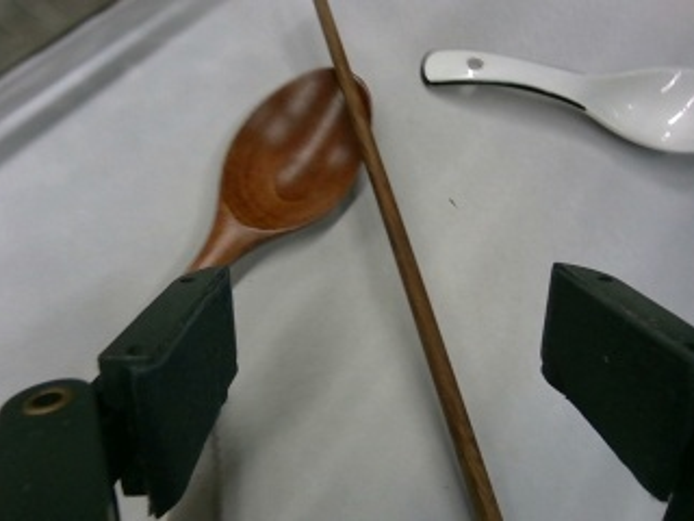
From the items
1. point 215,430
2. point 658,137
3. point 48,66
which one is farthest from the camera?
point 658,137

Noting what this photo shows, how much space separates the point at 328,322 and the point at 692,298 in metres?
0.149

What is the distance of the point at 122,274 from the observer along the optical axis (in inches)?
5.73

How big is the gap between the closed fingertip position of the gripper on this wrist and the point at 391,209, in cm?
5.4

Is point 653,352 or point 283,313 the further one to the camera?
point 283,313

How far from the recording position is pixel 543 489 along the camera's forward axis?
0.151 meters

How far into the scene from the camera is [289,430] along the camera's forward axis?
14.1 cm

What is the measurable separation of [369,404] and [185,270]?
0.237 ft

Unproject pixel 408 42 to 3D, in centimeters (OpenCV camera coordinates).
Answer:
(2.6, -9.2, 19.8)

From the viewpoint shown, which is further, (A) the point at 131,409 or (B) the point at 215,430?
(B) the point at 215,430

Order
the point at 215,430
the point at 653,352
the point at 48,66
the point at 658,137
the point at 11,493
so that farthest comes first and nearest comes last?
the point at 658,137 > the point at 48,66 > the point at 215,430 > the point at 653,352 > the point at 11,493

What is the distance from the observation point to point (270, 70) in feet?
0.588

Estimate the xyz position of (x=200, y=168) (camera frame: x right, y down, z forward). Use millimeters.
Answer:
(-50, -32, 162)

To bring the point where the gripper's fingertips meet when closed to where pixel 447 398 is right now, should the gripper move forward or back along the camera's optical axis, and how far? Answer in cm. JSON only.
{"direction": "forward", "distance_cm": 3.6}

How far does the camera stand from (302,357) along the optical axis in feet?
0.488

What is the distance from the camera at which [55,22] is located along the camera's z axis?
0.156 metres

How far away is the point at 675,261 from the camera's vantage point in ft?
0.623

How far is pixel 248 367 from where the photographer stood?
5.69 inches

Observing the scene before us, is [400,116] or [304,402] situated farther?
[400,116]

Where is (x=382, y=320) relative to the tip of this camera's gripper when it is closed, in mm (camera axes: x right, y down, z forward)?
(1, 12, 44)

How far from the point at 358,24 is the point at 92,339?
156 mm

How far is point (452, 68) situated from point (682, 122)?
0.326 feet

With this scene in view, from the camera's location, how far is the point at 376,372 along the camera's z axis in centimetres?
15.2

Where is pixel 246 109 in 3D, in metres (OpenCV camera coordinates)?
(-0.037, -0.055, 0.172)

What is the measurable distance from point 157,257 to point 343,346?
0.216ft

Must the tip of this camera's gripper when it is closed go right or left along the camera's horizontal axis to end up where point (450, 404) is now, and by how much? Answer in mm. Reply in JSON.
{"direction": "right", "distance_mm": 22}

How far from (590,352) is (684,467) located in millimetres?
23
